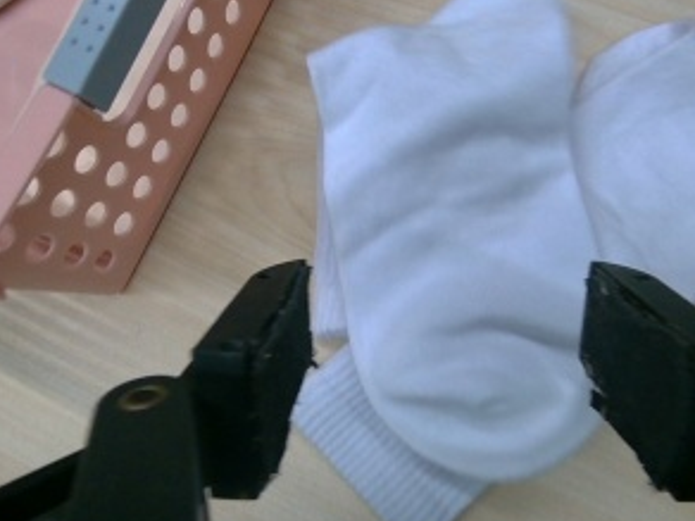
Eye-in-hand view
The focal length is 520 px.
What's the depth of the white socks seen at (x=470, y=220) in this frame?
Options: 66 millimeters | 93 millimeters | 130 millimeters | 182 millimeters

182 millimeters

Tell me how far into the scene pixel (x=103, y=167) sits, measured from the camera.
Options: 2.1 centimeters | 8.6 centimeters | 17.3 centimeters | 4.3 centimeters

17.3 centimeters

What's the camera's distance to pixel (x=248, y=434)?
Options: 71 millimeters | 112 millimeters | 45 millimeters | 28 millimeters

71 millimeters

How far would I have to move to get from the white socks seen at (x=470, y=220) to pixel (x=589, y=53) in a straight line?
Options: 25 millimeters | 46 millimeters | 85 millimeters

85 millimeters

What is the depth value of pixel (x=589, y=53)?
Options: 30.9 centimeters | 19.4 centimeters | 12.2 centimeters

19.4 centimeters

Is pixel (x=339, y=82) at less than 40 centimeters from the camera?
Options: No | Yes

Yes

